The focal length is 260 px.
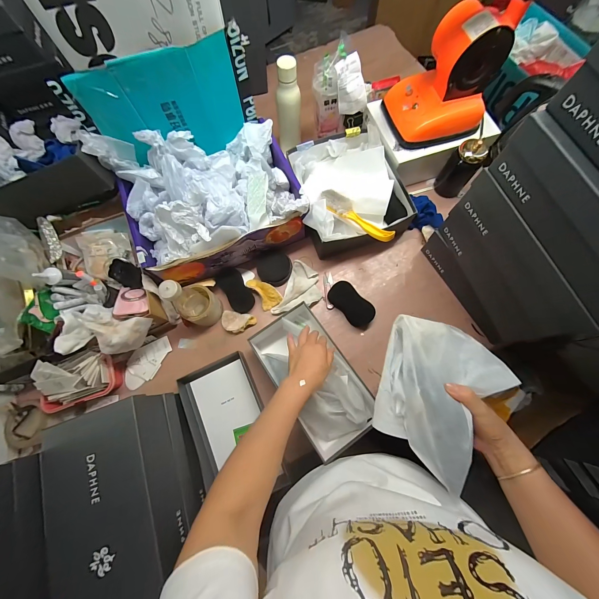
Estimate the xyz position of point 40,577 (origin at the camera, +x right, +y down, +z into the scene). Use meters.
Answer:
(-0.364, 0.390, 0.359)

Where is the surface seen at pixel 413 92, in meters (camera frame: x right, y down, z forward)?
(0.280, -0.511, 0.630)

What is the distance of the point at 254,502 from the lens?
321 millimetres

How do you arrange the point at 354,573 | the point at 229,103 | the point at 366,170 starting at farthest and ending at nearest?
1. the point at 366,170
2. the point at 229,103
3. the point at 354,573

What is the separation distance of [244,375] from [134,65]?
66.4 centimetres

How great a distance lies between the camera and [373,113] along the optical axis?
0.702 meters

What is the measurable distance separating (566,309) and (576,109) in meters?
0.264

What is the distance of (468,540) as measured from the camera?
233 millimetres

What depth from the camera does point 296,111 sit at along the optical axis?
2.307ft

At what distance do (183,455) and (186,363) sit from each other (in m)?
0.202

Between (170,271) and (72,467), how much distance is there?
0.404 m

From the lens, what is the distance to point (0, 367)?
0.543 metres

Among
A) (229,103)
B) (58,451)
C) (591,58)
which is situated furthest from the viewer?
(229,103)

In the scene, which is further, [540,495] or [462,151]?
[462,151]

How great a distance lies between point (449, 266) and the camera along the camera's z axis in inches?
24.85

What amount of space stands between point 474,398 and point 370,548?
0.231 m

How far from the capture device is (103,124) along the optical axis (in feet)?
1.776

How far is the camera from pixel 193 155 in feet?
1.969

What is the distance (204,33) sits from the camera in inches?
18.33

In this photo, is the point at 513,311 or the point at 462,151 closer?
the point at 513,311

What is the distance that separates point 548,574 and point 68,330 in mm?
781

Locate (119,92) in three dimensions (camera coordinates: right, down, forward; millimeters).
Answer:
(-354, -406, 502)

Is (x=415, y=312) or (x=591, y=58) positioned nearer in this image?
(x=591, y=58)
